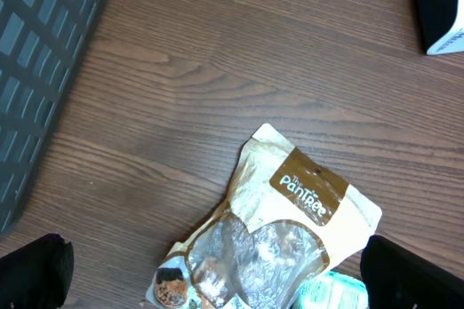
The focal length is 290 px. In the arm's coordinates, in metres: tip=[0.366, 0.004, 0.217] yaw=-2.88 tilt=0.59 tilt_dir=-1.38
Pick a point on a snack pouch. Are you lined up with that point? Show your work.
Snack pouch: at (293, 219)
Going straight down, the gripper lands at: (196, 206)
Gap right in the picture ≈ 0.097 m
Gap up in the picture ≈ -0.010 m
Picture right, in the arm's axes = (cos(yaw), sin(yaw)) = (cos(-2.88), sin(-2.88)) = (-0.966, -0.259)
Picture up, in the arm's axes = (-sin(yaw), cos(yaw)) = (0.259, -0.966)
Move = gap right × picture right + gap up × picture up = 0.097 × (-0.966, -0.259) + (-0.010) × (0.259, -0.966) = (-0.096, -0.015) m
Goal = tip + move = (0.366, 0.004) + (-0.096, -0.015) = (0.270, -0.011) m
Length of the move = √((-0.096)² + (-0.015)²) = 0.097 m
Lined up (within 0.02 m)? 0.097 ≥ 0.02, so no
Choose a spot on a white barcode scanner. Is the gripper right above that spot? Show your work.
White barcode scanner: at (453, 10)
Going straight down, the gripper lands at: (196, 206)
Gap right in the picture ≈ 0.261 m
Gap up in the picture ≈ 0.203 m
Picture right, in the arm's axes = (cos(yaw), sin(yaw)) = (cos(-2.88), sin(-2.88)) = (-0.966, -0.259)
Picture up, in the arm's axes = (-sin(yaw), cos(yaw)) = (0.259, -0.966)
Move = gap right × picture right + gap up × picture up = 0.261 × (-0.966, -0.259) + 0.203 × (0.259, -0.966) = (-0.200, -0.264) m
Goal = tip + move = (0.366, 0.004) + (-0.200, -0.264) = (0.166, -0.260) m
Length of the move = √((-0.200)² + (-0.264)²) = 0.331 m
Lined up (within 0.02 m)? 0.331 ≥ 0.02, so no
